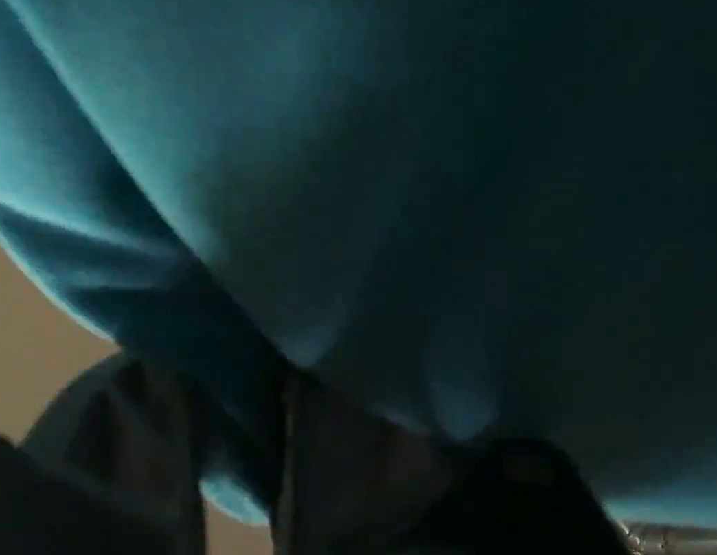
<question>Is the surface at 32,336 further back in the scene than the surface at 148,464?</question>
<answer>Yes.</answer>
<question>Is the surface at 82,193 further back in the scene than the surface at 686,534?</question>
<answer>No.</answer>
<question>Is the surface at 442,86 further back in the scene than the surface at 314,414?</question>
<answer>No.</answer>
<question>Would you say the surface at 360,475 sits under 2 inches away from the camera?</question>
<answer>No.</answer>
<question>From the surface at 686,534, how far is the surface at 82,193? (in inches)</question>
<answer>76.2 inches.</answer>
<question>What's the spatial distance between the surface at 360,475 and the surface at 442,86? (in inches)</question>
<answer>1.9 inches.</answer>
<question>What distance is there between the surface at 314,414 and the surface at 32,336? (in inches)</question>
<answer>70.3 inches.</answer>
